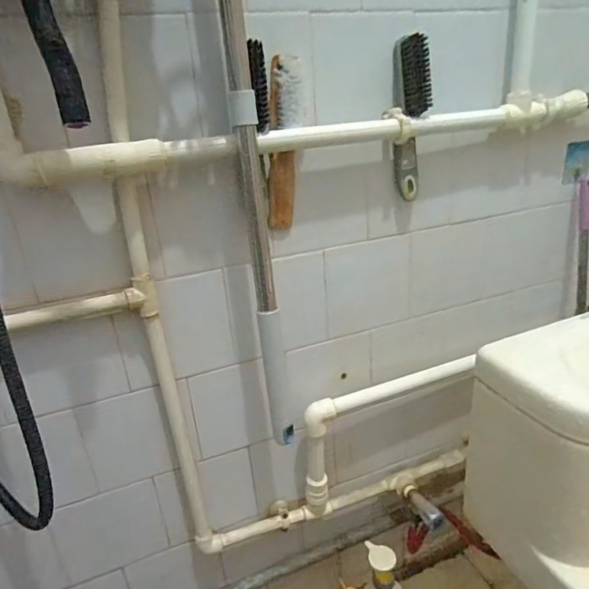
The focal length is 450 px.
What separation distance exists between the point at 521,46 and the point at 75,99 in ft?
1.982

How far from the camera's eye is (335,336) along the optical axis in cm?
72.0

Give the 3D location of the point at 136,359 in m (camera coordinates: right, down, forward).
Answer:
(-0.213, 0.088, 0.608)

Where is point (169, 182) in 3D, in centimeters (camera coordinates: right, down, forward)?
(-15.4, -13.8, 55.5)

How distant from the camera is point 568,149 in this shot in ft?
2.574

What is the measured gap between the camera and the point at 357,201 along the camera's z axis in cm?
66.2

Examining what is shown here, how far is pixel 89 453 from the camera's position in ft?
2.039

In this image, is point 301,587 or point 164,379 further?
point 301,587

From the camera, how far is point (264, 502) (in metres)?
0.769

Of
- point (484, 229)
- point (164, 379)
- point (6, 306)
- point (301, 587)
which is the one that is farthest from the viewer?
point (301, 587)

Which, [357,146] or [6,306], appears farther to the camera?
[357,146]

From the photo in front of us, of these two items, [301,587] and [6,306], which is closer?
[6,306]

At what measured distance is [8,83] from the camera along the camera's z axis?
447mm

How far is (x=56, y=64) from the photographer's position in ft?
1.224

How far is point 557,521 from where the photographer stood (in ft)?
1.691

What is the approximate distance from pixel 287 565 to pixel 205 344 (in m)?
0.443

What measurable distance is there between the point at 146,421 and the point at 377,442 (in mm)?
415

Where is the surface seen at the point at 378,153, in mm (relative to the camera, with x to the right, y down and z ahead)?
(120, -202, 644)

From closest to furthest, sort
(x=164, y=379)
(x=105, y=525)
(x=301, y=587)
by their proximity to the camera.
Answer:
(x=164, y=379), (x=105, y=525), (x=301, y=587)

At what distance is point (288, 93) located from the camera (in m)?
0.548

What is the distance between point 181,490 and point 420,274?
513 mm

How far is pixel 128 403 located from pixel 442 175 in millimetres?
574

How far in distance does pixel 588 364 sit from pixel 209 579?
2.232 feet
